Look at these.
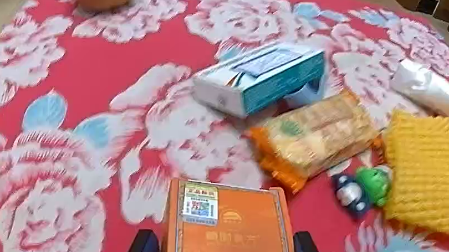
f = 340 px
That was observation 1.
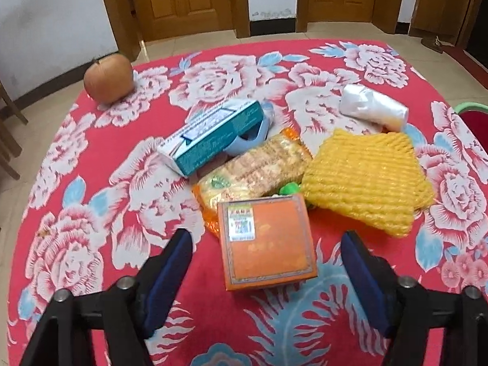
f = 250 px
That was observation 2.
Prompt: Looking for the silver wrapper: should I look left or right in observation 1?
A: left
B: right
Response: B

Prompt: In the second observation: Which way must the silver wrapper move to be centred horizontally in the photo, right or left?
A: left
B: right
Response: A

